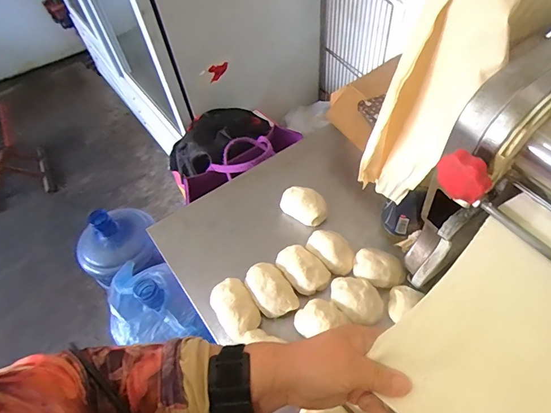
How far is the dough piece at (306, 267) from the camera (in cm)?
59.0
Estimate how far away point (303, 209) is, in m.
0.635
